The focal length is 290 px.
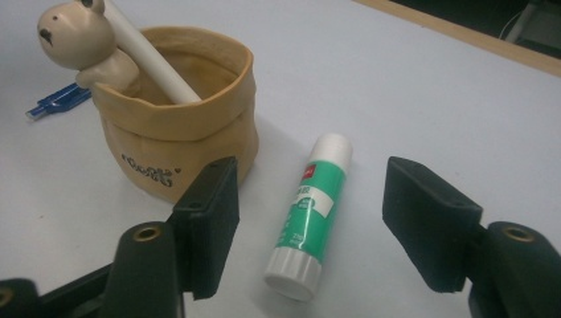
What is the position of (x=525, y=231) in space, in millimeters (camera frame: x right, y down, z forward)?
(55, 16, 65)

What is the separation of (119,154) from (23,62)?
21.0 centimetres

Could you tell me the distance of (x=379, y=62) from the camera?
0.951 ft

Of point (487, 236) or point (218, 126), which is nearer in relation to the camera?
point (487, 236)

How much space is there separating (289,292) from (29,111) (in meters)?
0.22

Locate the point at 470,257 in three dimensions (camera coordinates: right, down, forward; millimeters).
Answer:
(46, 24, 69)

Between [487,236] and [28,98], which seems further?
[28,98]

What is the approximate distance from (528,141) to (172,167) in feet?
0.84

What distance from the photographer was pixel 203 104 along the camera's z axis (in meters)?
0.11

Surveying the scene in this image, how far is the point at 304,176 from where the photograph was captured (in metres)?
0.17

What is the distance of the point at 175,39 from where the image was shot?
159 mm

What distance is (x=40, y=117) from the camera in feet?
0.71

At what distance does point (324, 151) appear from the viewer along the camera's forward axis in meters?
0.17

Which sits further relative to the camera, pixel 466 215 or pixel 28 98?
pixel 28 98

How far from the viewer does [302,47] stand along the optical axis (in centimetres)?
30.7

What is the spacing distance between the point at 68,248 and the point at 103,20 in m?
0.12

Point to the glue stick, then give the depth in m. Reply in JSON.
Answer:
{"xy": [308, 215], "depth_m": 0.143}

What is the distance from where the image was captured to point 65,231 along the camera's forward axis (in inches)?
6.19
